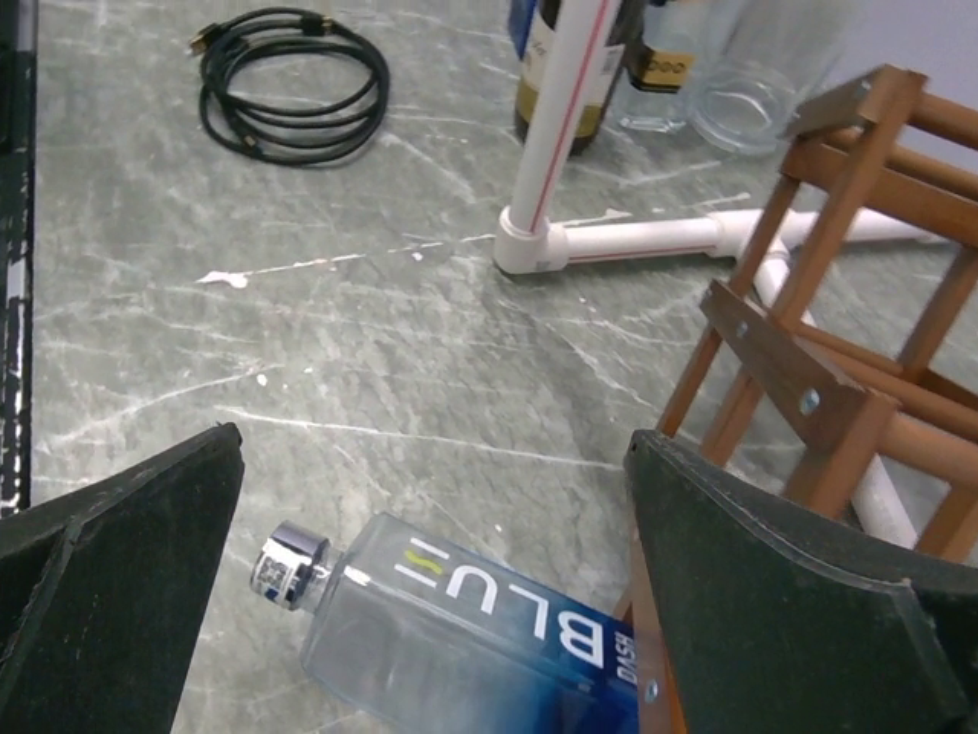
distance, fingertips to the bottle at (451, 646): 14.0cm
